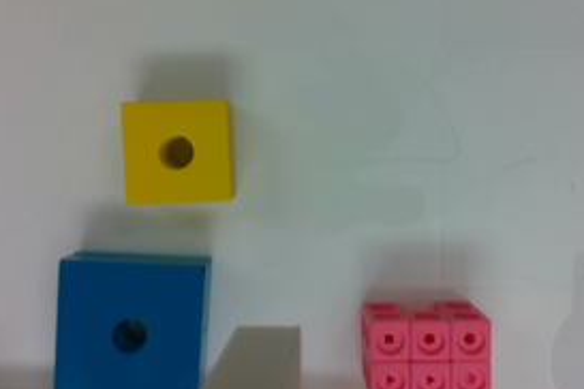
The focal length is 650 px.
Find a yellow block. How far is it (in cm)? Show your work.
Location: (176, 139)
Edge pixels: (125, 154), (232, 149)
Span in the image = sqrt((232 - 125)**2 + (154 - 149)**2) = 107 px
True span ~ 5.1 cm
Depth = focal length * true span / span in the image = 650 * 5.1 / 107 = 31.0 cm
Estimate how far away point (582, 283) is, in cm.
36.1
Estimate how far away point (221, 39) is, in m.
0.35
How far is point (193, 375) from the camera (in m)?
0.32
